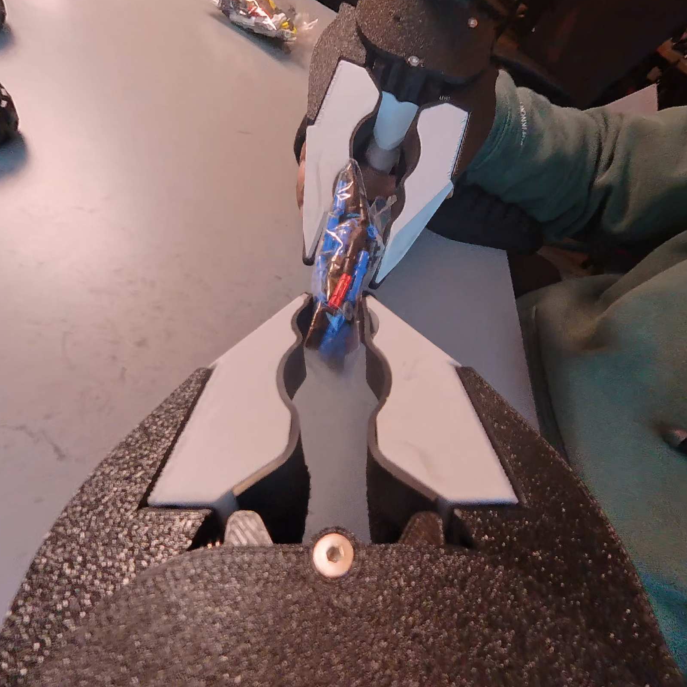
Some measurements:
In this image, the depth of point (390, 66) is roughly 17.4 centimeters.
Point (22, 422) lies at roughly 14.0 centimeters from the camera.
The Euclidean distance from point (245, 510) to point (572, 192) measures 41.1 centimeters.
The camera sees point (245, 510) at a depth of 6.5 centimeters.
Relative to the camera, point (572, 192) sits at a depth of 34.0 centimeters.
Judging by eye, point (579, 206) is 35.3 centimeters from the camera.
The camera sees point (391, 390) at a depth of 9.1 centimeters.
Measured from the camera, point (211, 251) is 21.3 centimeters away.
